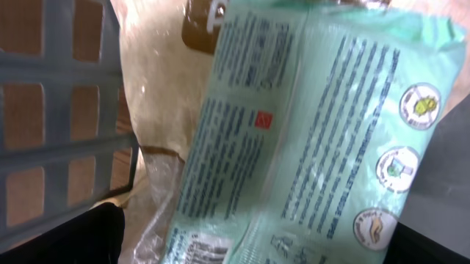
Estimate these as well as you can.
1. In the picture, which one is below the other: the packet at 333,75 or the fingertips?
The fingertips appear below the packet at 333,75 in the picture.
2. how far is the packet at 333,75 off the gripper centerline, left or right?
3.0 cm right, more or less.
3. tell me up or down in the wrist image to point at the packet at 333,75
Go up.
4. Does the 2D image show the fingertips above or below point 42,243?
In the 2D image, the fingertips are above point 42,243.
